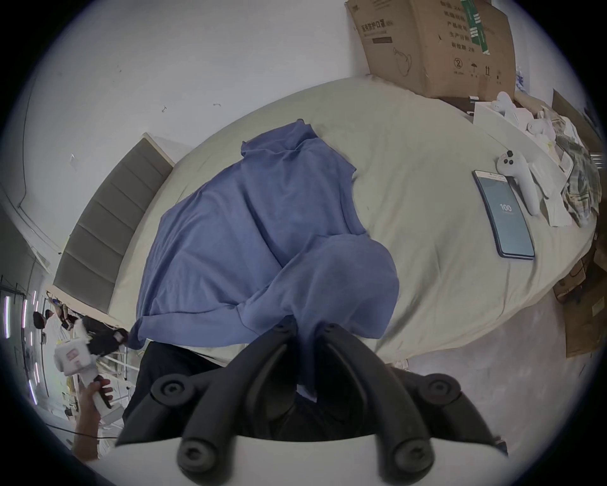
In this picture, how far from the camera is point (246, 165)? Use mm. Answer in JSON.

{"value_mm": 359}

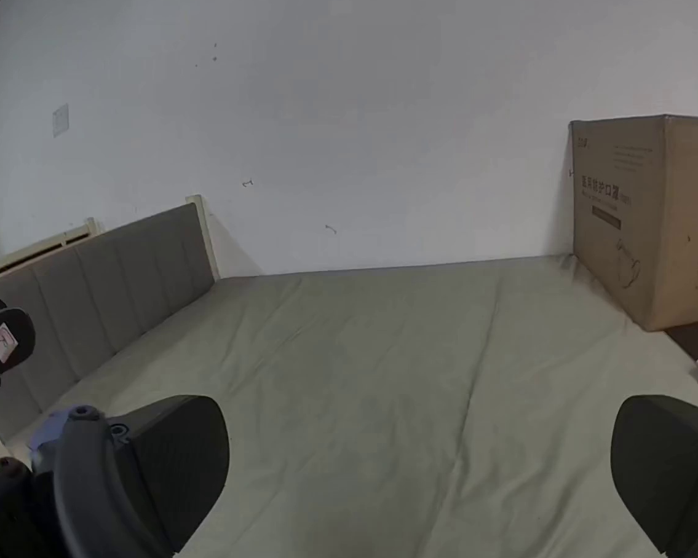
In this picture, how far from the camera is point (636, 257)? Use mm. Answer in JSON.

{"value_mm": 631}

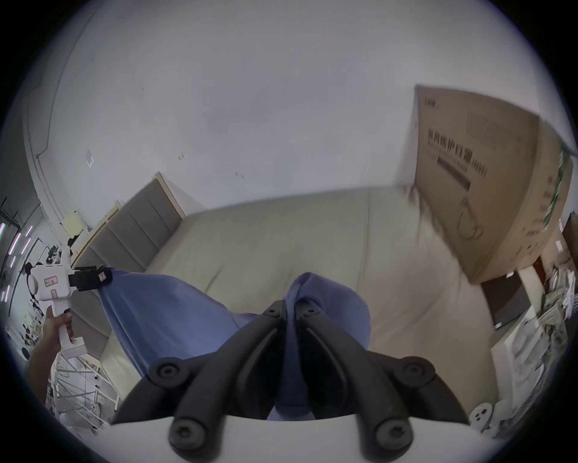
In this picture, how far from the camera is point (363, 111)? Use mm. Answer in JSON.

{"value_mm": 562}

